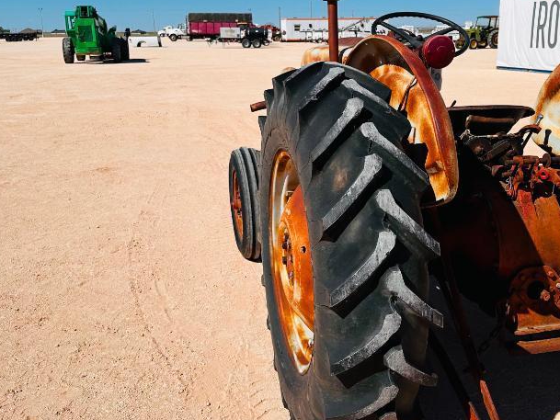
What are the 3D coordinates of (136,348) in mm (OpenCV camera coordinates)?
(-753, 734, 3364)

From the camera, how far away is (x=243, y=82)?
55.9 ft

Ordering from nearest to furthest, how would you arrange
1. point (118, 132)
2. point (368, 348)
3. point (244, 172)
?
1. point (368, 348)
2. point (244, 172)
3. point (118, 132)

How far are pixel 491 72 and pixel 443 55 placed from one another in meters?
19.4

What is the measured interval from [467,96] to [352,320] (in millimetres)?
12696

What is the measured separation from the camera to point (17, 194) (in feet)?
20.5

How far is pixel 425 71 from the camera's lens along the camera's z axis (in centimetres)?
226

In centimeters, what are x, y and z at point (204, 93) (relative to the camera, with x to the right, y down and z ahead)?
(-170, -266, 1433)

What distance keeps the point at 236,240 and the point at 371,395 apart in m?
2.89

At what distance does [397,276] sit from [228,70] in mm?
20318

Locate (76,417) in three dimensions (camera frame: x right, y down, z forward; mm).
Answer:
(-880, 905, 2795)

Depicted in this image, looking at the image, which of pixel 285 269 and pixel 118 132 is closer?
pixel 285 269

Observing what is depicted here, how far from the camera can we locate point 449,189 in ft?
7.04

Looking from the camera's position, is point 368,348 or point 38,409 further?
point 38,409

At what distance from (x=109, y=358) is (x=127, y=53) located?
25.6 meters

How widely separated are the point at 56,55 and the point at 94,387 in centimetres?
3259

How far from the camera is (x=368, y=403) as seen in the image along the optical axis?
1876mm

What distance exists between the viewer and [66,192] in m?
6.32

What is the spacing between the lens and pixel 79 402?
2914 mm

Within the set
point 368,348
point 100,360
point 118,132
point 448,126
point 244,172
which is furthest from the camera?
point 118,132

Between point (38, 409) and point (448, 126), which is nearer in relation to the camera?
point (448, 126)

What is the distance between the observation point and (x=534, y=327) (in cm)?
245

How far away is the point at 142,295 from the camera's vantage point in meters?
4.00
